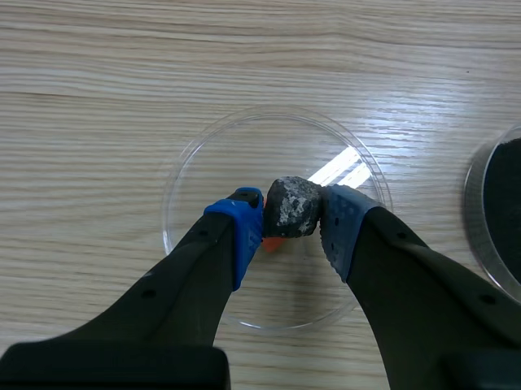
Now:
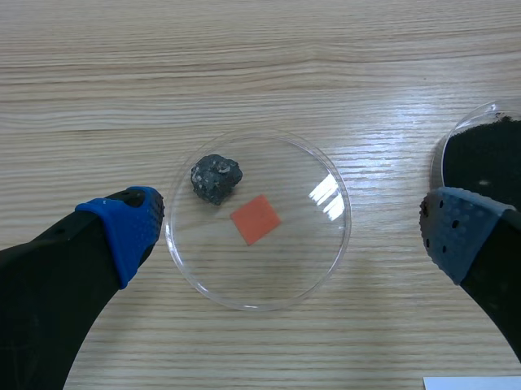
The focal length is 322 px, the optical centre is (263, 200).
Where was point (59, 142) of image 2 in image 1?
[6, 106]
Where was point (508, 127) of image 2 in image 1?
out of view
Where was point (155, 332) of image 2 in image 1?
hidden
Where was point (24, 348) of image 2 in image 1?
on the gripper
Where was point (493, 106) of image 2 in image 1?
out of view
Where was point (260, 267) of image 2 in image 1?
[246, 288]
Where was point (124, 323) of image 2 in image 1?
hidden
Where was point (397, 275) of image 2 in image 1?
hidden
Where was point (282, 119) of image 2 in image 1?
[290, 105]
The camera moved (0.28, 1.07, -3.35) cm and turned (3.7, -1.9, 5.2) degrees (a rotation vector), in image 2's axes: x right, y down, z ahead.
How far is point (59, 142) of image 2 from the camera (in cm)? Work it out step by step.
In image 1: (6, 106)
Lens distortion: small
With the camera's turn undone = (6, 106) rotated by (-3.7, 1.9, -5.2) degrees = (20, 152)
Shift in x = 20 - 59 = -39 px
Pixels from centre = 20 - 263 = -243 px
Depth = (focal length * move right - pixels from centre * move ahead) / shift = (322 * 0.28 - (-243) * (-3.35)) / (-39) = (90.16 - 814.05) / (-39) = -723.89 / (-39) = 18.6 cm
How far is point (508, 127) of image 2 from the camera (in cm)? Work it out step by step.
In image 1: out of view, so can't triangulate
Depth ~ 17.4 cm
